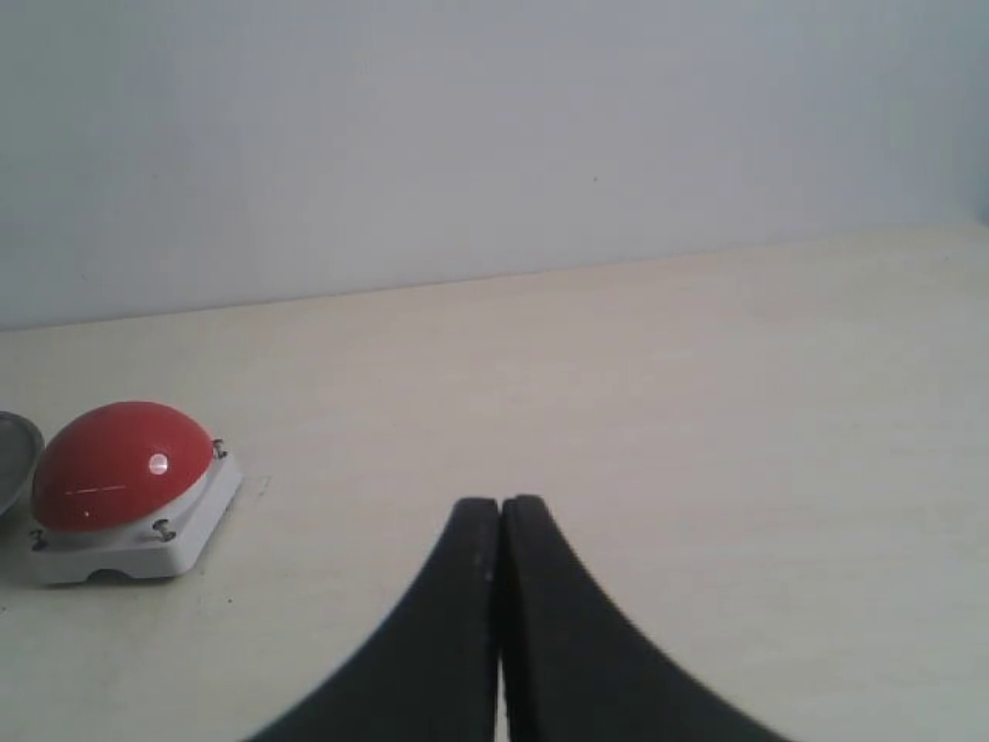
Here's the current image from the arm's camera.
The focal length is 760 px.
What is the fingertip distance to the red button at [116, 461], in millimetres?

329

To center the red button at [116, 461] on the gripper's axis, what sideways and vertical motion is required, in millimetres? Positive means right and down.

(-188, 118)

